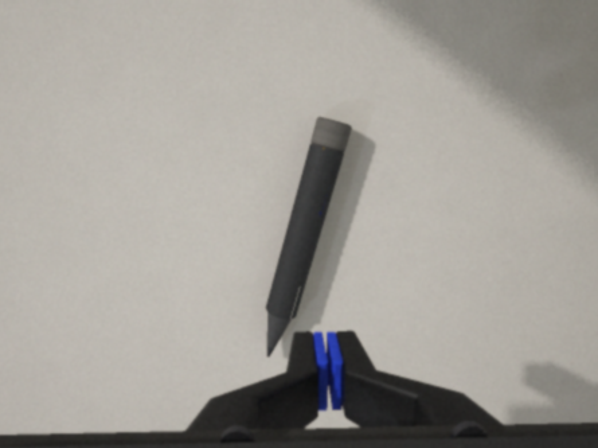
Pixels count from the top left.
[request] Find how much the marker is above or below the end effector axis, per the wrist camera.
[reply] up: 1.5 cm
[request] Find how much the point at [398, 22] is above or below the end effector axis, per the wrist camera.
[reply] up: 11.2 cm
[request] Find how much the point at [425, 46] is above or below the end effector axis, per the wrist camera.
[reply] up: 10.1 cm
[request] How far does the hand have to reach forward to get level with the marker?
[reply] 10.1 cm
